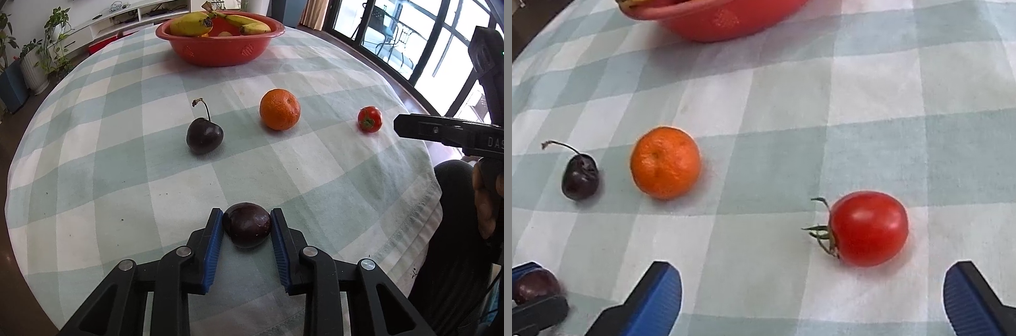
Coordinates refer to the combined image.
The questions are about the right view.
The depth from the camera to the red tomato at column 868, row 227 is 15.5 cm.
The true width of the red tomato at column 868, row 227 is 3.9 cm.
